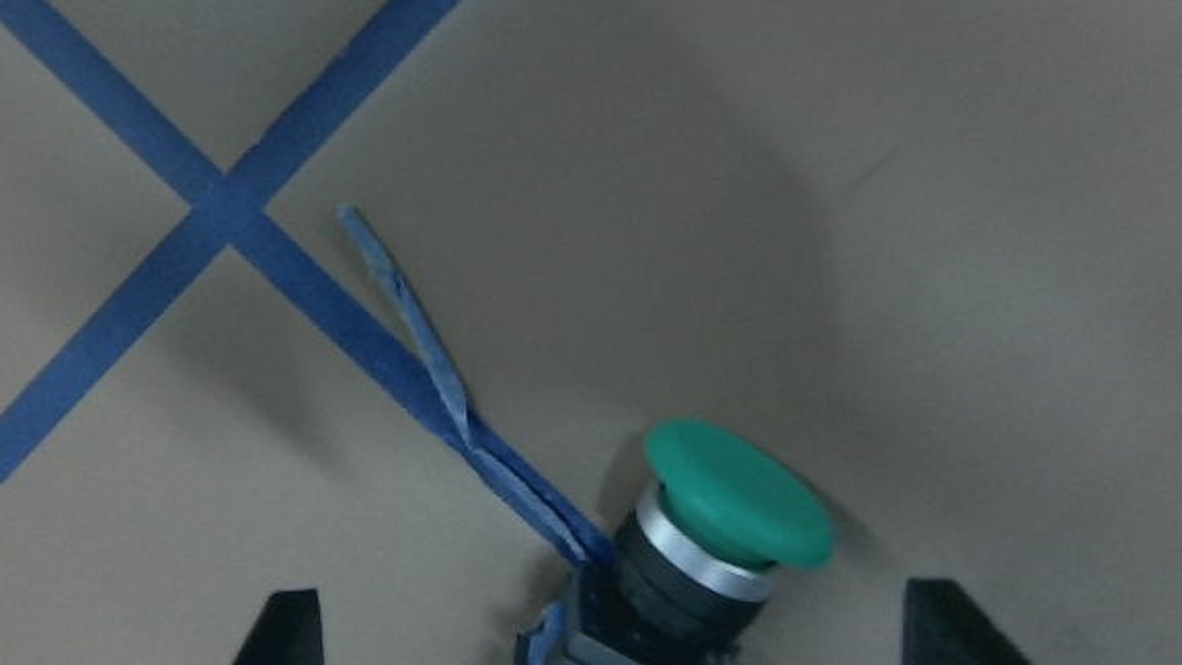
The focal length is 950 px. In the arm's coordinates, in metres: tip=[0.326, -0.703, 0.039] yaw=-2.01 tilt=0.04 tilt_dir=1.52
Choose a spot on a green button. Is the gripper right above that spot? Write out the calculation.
Green button: pixel (733, 497)
Spot straight below the gripper: (599, 510)
Gap right in the picture ~ 0.024 m
Gap up in the picture ~ 0.013 m
Picture right, in the arm's axes = (cos(yaw), sin(yaw)) = (cos(-2.01), sin(-2.01)) = (-0.425, -0.905)
Picture up, in the arm's axes = (-sin(yaw), cos(yaw)) = (0.905, -0.425)
Move = gap right * picture right + gap up * picture up = 0.024 * (-0.425, -0.905) + 0.013 * (0.905, -0.425) = (0.002, -0.027) m
Goal = tip + move = (0.326, -0.703) + (0.002, -0.027) = (0.328, -0.730) m
Length of the move = sqrt(0.002**2 + (-0.027)**2) = 0.027 m
Lined up (within 0.02 m)? 0.027 >= 0.02, so no
